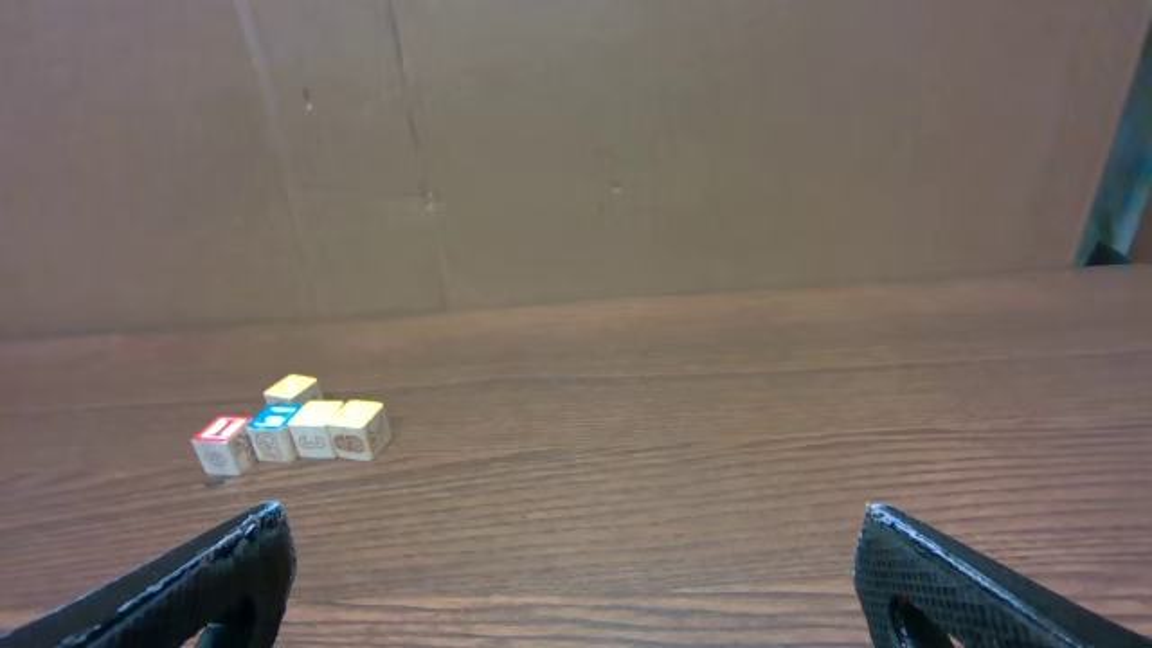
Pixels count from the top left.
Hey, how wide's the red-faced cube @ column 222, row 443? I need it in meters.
0.039 meters
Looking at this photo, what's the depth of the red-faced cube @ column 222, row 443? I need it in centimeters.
40.5 centimeters
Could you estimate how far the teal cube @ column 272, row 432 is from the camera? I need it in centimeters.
41.3 centimeters
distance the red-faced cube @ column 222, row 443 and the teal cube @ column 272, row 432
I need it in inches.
1.3 inches
